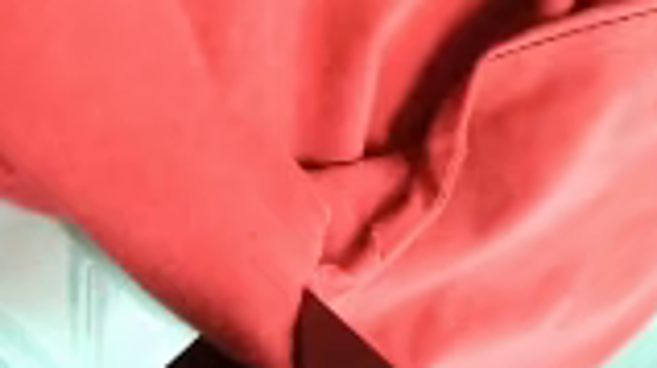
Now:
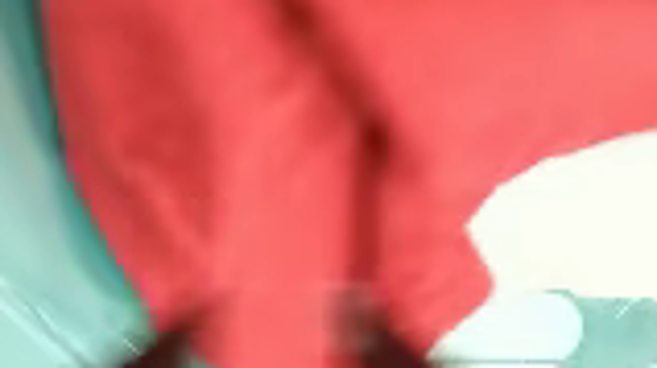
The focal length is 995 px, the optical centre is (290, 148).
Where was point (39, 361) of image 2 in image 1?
out of view
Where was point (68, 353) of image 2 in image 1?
out of view
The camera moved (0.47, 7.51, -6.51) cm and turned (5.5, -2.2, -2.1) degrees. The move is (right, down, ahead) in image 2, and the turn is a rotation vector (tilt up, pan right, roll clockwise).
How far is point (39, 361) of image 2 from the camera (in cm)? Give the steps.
Same point in image 1: out of view, so can't triangulate
Depth by eye ≈ 28.6 cm
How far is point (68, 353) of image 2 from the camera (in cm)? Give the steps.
Same point in image 1: out of view, so can't triangulate
Depth by eye ≈ 29.2 cm
